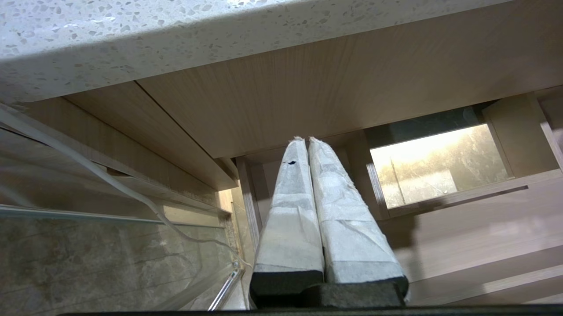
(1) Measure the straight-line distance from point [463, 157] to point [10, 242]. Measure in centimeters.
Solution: Approximately 127.3 cm
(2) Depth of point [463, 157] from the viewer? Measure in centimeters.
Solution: Approximately 74.6 cm
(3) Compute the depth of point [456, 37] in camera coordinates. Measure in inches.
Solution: Approximately 9.8 in
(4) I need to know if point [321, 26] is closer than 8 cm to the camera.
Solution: No
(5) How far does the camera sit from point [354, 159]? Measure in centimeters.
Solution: Approximately 61.0 cm
